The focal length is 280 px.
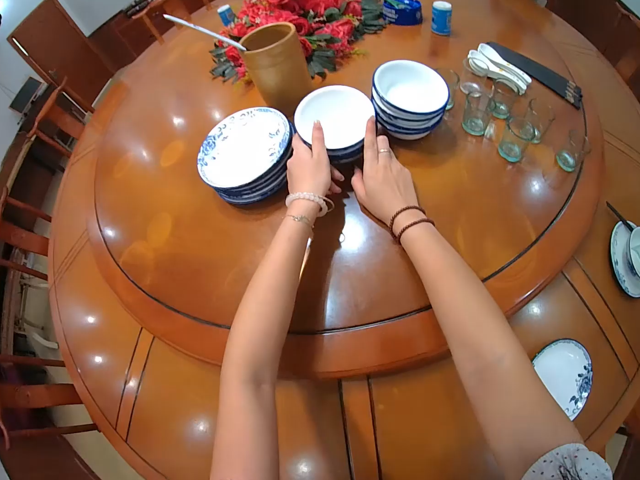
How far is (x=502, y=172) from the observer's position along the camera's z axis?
1.212 ft

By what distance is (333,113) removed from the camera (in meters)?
0.37

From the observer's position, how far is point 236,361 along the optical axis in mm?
242

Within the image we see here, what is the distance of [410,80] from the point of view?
0.34 metres

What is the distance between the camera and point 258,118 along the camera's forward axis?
0.44m

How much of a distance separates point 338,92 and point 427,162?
0.573 feet

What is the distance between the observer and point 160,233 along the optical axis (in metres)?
0.47

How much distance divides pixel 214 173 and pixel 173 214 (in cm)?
15.7

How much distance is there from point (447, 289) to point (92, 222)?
0.80 metres

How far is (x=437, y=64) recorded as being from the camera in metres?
0.50

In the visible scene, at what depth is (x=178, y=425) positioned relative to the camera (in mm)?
512

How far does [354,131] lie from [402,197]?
0.367 ft

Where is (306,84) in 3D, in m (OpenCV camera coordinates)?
(-0.026, -0.268, 0.432)

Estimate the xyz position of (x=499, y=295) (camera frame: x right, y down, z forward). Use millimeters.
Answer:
(241, 75, 316)

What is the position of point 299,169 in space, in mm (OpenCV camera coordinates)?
(-27, -89, 347)

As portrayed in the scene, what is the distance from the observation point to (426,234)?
30.5 centimetres

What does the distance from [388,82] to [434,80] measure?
72 millimetres

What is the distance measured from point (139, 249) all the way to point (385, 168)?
47.3 cm
